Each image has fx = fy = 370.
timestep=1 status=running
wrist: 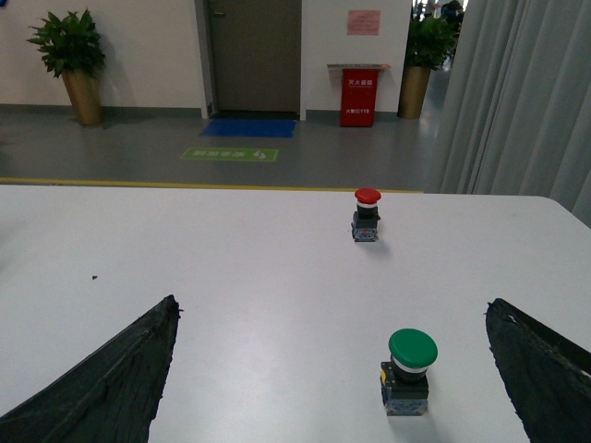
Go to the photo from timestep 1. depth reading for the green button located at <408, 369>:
11 in.
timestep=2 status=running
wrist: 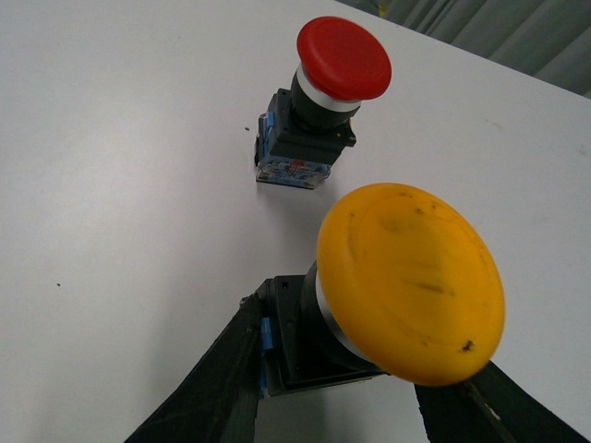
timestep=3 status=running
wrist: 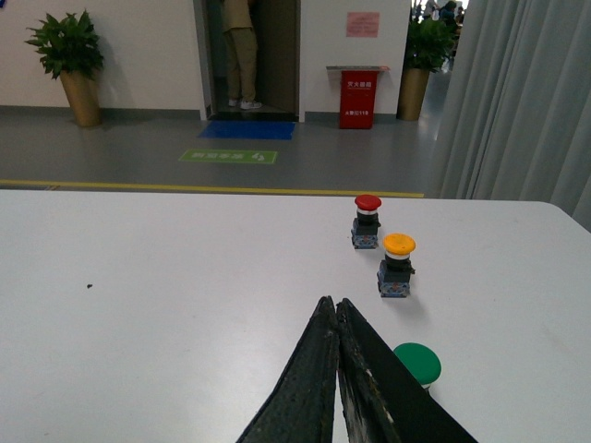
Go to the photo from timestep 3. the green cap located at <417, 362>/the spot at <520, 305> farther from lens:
The spot at <520, 305>.
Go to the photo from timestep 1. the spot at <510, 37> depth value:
50 in.
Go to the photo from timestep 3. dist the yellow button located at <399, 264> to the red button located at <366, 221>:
4 in.
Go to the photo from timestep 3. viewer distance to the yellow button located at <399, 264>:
17 in.
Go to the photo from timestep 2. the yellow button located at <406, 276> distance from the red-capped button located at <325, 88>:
3 in.
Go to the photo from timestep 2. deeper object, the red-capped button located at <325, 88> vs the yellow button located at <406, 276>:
The red-capped button.
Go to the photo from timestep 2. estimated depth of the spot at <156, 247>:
6 in.
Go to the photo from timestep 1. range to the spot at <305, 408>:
13 in.
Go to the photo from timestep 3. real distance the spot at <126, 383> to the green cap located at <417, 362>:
11 in.
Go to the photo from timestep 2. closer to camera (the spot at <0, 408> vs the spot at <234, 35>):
The spot at <0, 408>.
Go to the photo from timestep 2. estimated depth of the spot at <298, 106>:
6 in.
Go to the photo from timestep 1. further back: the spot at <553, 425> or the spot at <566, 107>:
The spot at <566, 107>.
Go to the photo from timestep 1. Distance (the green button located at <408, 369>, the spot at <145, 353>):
10 in.
